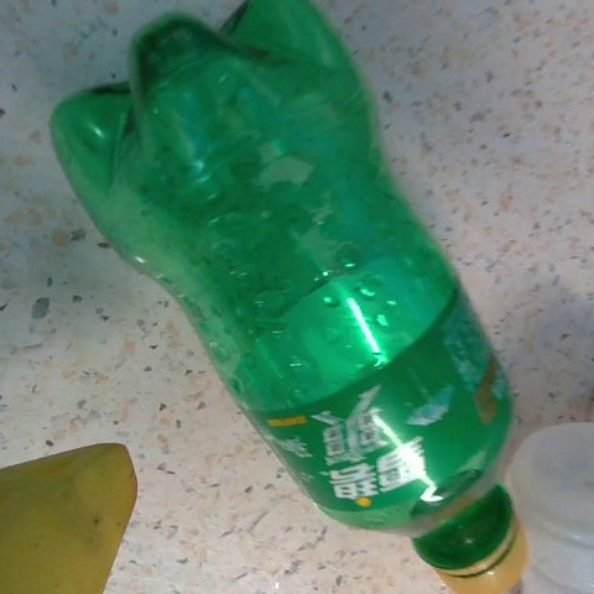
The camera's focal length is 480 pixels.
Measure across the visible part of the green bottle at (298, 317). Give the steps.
True size ≈ 5.2 cm
Edges: (216, 365), (432, 240)
Apparent size = √((432 - 216)² + (365 - 240)²) = 250 px
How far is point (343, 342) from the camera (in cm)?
8.9
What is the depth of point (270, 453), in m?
0.147
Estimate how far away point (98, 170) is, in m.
0.084
